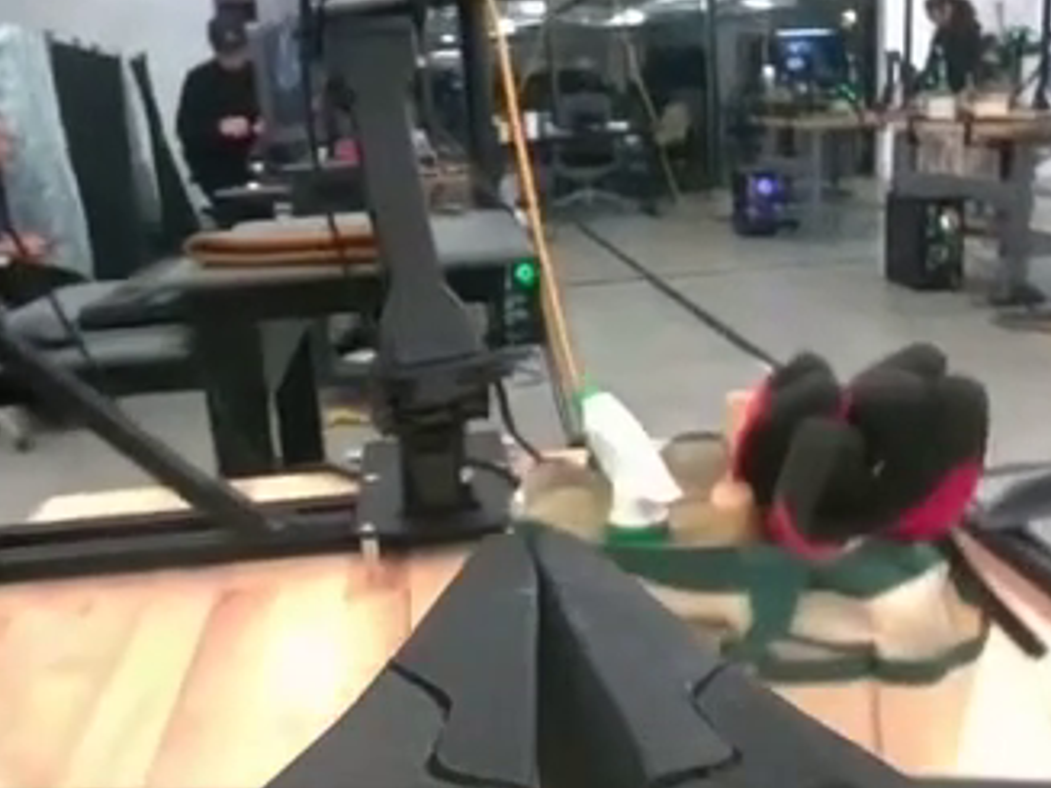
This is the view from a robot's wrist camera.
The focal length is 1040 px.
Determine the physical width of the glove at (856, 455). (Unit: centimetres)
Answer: 6.1 cm
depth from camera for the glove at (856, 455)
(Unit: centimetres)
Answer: 37.8 cm
